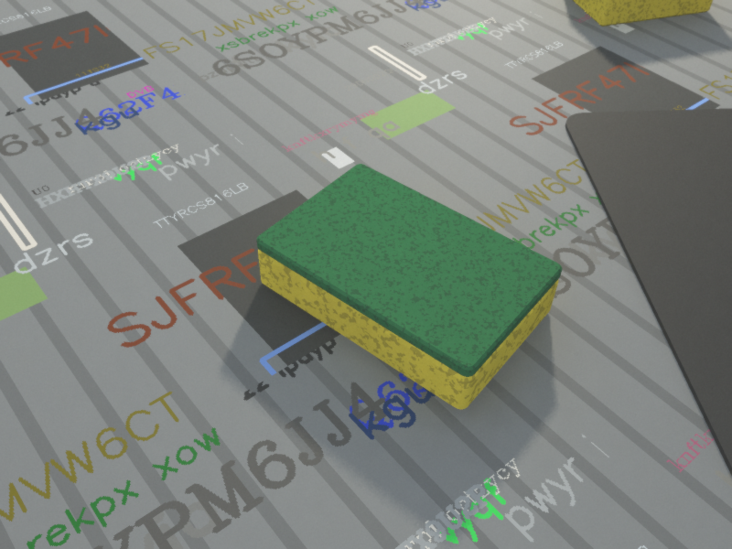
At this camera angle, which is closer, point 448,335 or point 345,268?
point 448,335

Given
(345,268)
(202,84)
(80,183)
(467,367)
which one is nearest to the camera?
(467,367)

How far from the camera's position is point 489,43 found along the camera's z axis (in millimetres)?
498

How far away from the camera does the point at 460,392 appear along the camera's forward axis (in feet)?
0.921

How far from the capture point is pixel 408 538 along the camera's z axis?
0.830ft

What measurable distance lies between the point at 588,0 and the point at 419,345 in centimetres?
35.6

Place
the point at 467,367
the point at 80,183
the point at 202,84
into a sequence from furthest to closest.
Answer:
the point at 202,84 → the point at 80,183 → the point at 467,367

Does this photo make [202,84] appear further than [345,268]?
Yes

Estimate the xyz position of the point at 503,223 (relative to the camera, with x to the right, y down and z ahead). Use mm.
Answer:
(69, -25, 369)

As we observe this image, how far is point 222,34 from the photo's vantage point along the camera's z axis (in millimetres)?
498

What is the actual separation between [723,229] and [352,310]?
19.7 centimetres

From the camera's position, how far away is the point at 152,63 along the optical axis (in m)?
0.469

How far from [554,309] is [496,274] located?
42mm

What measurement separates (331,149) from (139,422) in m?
0.190

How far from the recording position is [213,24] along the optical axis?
50.8 centimetres

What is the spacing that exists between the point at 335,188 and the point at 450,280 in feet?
0.247

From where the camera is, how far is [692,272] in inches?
13.54

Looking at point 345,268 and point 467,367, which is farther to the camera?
point 345,268

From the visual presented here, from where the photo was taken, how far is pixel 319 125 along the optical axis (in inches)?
16.74

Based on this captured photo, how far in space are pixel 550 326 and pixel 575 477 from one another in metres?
0.073

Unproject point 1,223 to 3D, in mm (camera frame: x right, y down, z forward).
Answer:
(-177, -25, 360)

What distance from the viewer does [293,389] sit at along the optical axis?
29.5cm

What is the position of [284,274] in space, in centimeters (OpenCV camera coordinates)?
(-3.5, 0.0, 31.7)
